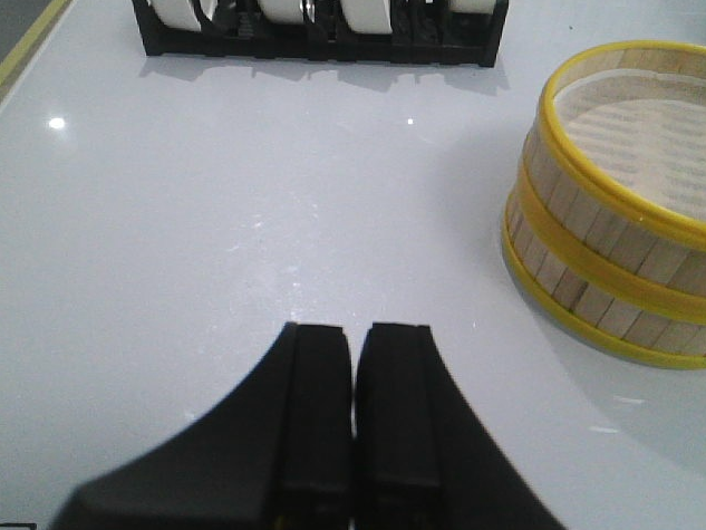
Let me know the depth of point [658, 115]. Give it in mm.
Roughly 423 millimetres from the viewpoint.
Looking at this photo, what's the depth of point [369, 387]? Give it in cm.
Roughly 9.6 centimetres.
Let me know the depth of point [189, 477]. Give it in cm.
Estimated at 6.9 centimetres.
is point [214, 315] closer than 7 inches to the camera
No.
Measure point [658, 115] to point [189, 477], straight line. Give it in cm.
Somewhere around 46.1 centimetres.
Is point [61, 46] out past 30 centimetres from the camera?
Yes.
